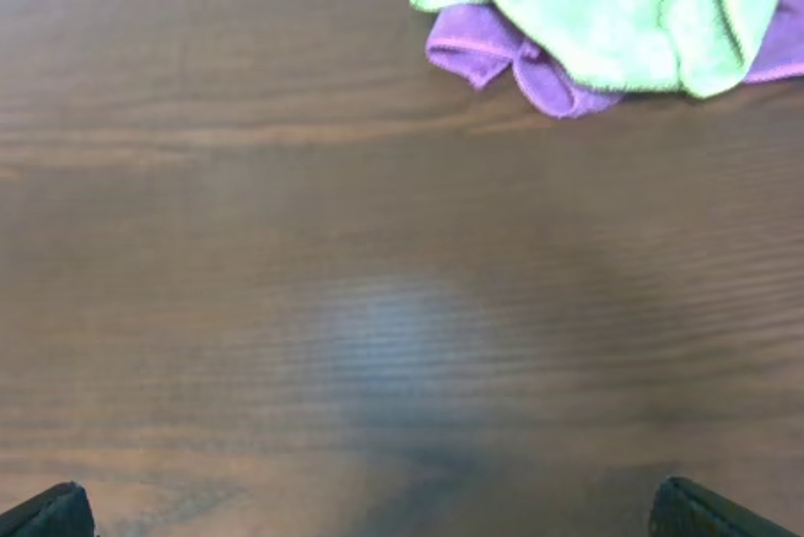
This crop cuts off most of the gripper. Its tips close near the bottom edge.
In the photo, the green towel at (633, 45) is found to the right of the gripper.
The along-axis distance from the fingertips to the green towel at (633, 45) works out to 22.9 cm.
